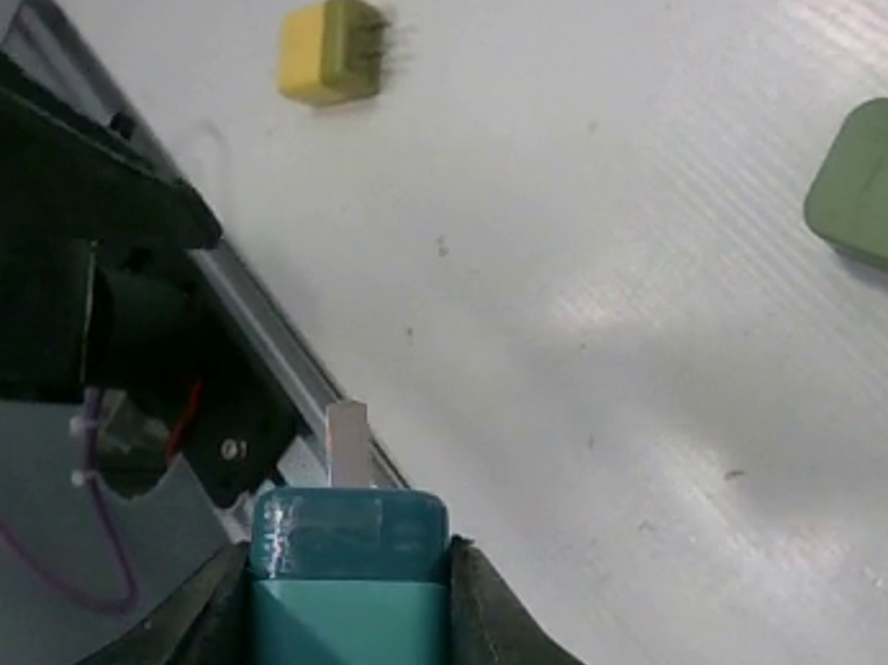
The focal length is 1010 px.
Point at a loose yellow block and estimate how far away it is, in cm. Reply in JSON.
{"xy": [329, 52], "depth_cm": 46.0}
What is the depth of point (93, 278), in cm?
46.3
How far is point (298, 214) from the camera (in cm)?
50.6
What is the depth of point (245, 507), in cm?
51.8
